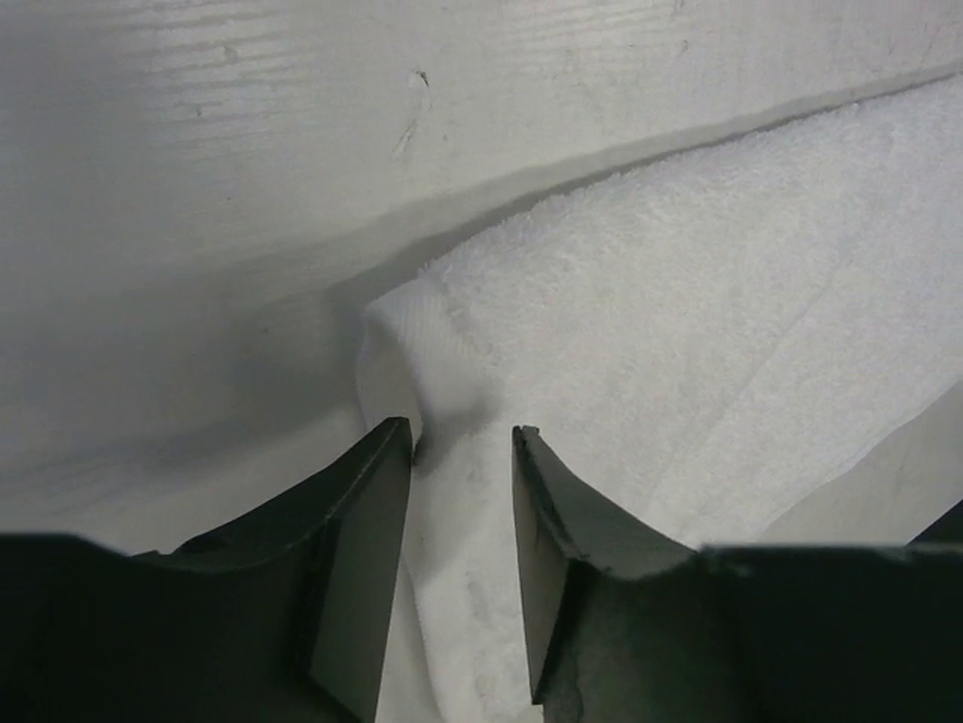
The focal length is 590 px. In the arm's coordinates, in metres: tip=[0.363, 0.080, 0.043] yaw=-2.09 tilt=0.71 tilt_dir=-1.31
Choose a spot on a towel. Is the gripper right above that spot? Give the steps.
Towel: pixel (713, 323)
Spot straight below the gripper: (440, 419)
Offset right in the picture ≈ 0.125 m
Offset up in the picture ≈ 0.000 m
Picture right, in the arm's axes = (cos(yaw), sin(yaw)) = (cos(-2.09), sin(-2.09)) = (-0.496, -0.868)
Picture up, in the arm's axes = (-sin(yaw), cos(yaw)) = (0.868, -0.496)
Move = offset right × picture right + offset up × picture up = 0.125 × (-0.496, -0.868) + 0.000 × (0.868, -0.496) = (-0.062, -0.108) m
New position = tip + move = (0.363, 0.080) + (-0.062, -0.108) = (0.301, -0.028) m
Distance to move = √((-0.062)² + (-0.108)²) = 0.125 m
Lined up (within 0.02 m)? 0.125 ≥ 0.02, so no
